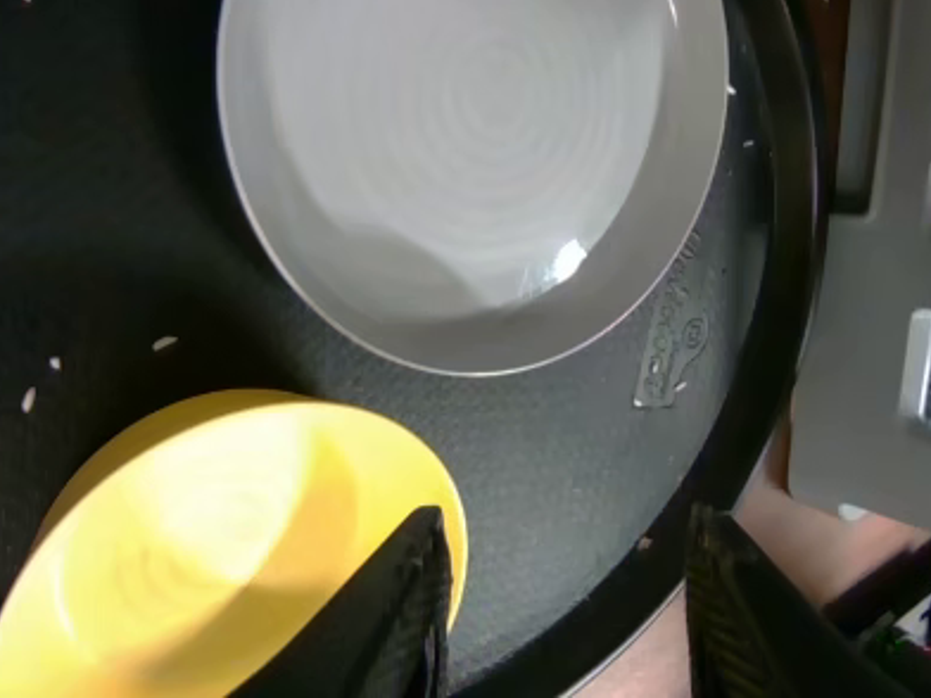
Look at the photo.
fingers to the round black tray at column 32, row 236 how far
Report lengths in millimeters. -> 173 millimeters
